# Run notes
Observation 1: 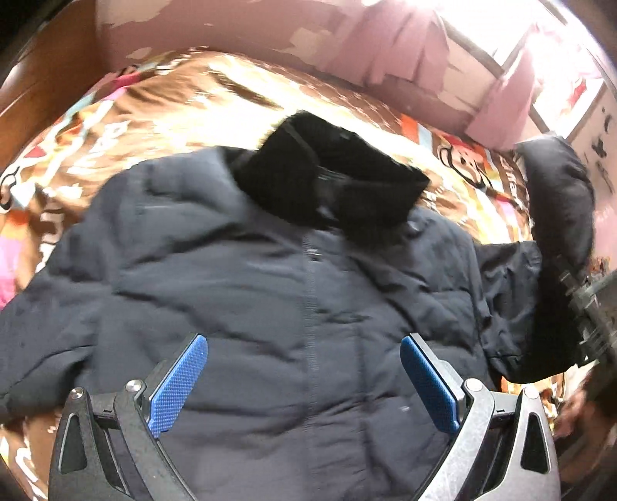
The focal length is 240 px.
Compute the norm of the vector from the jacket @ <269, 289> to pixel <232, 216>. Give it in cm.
About 8.6 centimetres apart.
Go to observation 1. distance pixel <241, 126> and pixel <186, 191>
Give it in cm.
That's roughly 22.8 centimetres.
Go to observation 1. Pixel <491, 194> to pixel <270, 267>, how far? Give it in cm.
Around 101.2 centimetres.
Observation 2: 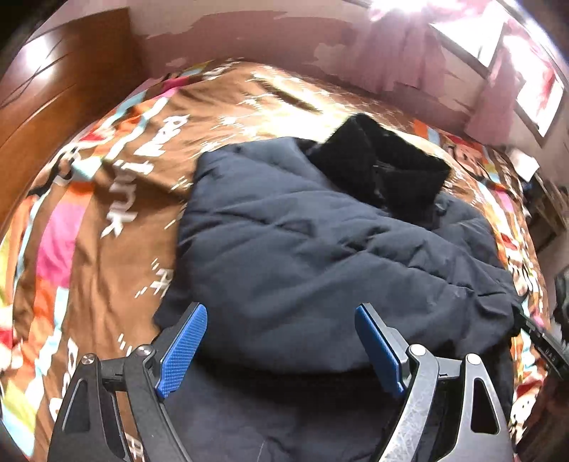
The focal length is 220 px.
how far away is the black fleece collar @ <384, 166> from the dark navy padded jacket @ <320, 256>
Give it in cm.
24.1 centimetres or so.
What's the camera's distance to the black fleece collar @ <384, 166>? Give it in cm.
The camera is 31.5 centimetres from the black fleece collar @ <384, 166>.
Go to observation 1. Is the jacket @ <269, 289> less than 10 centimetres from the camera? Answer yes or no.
No.
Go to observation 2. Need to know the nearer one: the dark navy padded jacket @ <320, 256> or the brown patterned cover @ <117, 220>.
The dark navy padded jacket, by the look of it.
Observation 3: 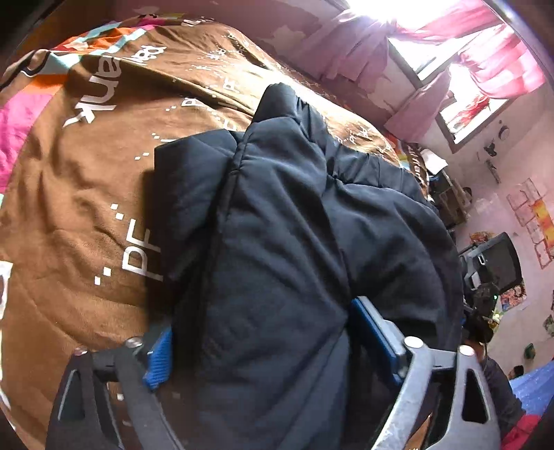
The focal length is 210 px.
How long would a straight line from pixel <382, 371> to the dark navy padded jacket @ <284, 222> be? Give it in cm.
About 7.8 centimetres apart.
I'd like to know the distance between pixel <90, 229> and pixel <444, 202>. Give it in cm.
It comes to 201.2 centimetres.
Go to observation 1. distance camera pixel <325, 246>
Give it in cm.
Close to 28.8 centimetres.
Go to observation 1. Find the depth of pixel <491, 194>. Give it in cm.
Depth: 74.6 centimetres.
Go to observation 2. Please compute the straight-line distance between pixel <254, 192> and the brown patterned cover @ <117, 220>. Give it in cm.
I'd say 24.9 centimetres.
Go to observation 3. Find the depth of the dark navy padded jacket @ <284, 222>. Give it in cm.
It's about 9.7 centimetres away.
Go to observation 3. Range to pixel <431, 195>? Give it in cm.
About 130.1 centimetres.
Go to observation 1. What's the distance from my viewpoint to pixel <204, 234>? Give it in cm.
Maybe 22.4 centimetres.
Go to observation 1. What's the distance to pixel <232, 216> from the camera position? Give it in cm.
The camera is 23.8 centimetres from pixel <232, 216>.
